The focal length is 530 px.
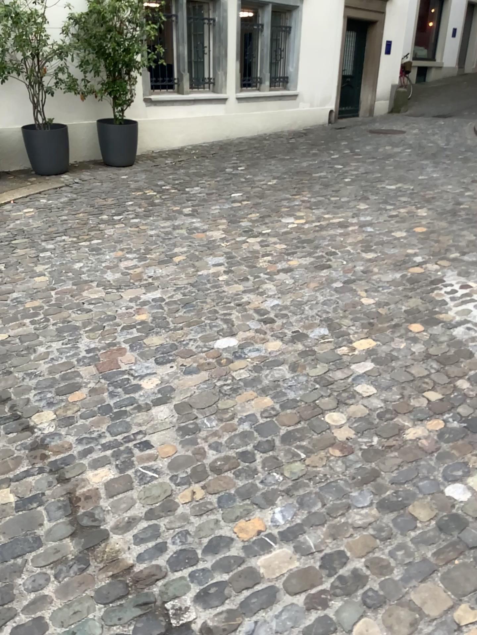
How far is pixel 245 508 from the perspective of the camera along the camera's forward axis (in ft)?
6.17

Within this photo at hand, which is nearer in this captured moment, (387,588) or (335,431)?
(387,588)

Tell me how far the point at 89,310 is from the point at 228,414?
1340mm

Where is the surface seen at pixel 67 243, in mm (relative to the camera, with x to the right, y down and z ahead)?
(-1370, -543, 4238)

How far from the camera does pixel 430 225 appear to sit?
4.79m

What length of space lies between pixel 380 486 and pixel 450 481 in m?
0.26

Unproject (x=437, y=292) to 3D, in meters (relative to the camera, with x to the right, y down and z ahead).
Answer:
(1.31, -0.12, 3.45)

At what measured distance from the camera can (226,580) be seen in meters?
1.62

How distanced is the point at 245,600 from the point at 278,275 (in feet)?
8.09

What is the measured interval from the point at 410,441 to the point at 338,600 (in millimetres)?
820

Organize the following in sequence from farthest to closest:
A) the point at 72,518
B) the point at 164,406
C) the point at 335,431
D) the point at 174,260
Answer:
the point at 174,260 > the point at 164,406 > the point at 335,431 > the point at 72,518

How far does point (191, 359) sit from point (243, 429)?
1.99ft

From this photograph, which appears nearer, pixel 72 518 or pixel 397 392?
pixel 72 518

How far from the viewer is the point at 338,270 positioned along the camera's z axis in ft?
12.5

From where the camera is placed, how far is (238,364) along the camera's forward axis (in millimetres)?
2713

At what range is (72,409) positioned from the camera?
240cm

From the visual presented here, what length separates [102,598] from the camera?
1564 mm

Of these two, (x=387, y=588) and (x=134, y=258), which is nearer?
(x=387, y=588)

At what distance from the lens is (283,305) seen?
331 cm

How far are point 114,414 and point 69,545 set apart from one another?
2.29ft

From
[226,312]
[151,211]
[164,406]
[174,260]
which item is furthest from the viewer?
[151,211]

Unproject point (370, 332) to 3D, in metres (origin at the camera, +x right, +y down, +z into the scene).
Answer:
(0.75, 0.12, 2.99)

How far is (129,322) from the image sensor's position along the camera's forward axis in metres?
3.11
